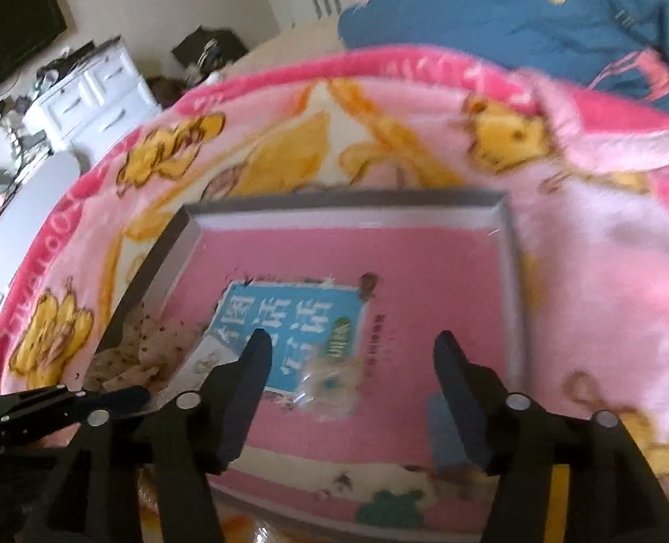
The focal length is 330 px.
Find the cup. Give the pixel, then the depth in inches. no cup in view
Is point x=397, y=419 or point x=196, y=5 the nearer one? point x=397, y=419
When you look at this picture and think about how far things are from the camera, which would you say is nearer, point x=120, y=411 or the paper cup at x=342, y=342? can't see any paper cup
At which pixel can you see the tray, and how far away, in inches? x=508, y=252, 7.7 inches
